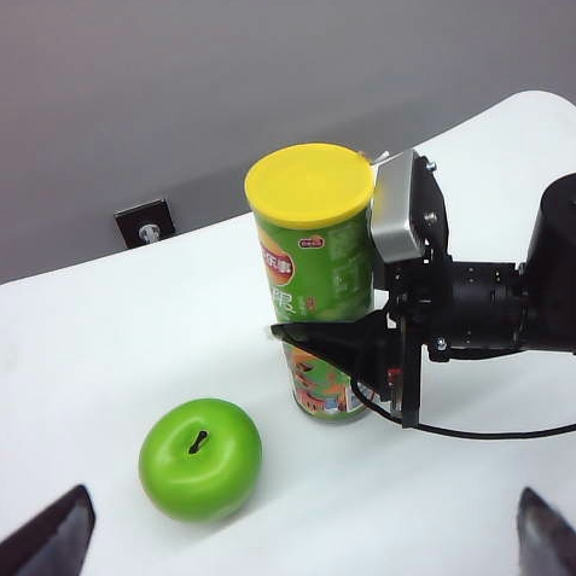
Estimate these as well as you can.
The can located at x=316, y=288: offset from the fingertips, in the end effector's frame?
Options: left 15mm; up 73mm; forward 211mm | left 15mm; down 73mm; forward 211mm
left 15mm; down 73mm; forward 211mm
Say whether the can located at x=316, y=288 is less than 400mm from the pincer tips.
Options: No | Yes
Yes
